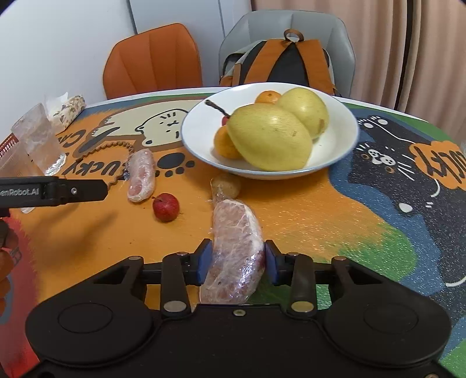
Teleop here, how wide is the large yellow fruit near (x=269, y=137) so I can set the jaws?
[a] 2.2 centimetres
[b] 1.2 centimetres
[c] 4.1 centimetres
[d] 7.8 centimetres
[d] 7.8 centimetres
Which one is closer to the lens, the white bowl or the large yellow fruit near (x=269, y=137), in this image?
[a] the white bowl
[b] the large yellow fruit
[b] the large yellow fruit
